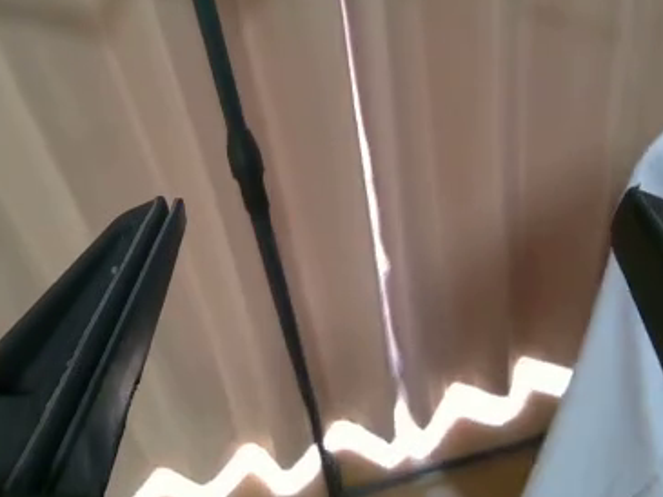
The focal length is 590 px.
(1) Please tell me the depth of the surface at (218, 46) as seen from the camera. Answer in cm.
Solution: approximately 55.1 cm
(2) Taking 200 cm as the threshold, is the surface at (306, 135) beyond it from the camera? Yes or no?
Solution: no
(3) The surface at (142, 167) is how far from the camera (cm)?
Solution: approximately 82.3 cm
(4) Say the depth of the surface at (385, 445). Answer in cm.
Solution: approximately 126.4 cm
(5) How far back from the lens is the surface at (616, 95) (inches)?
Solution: approximately 35.6 in
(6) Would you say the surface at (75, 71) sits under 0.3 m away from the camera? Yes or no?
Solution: no
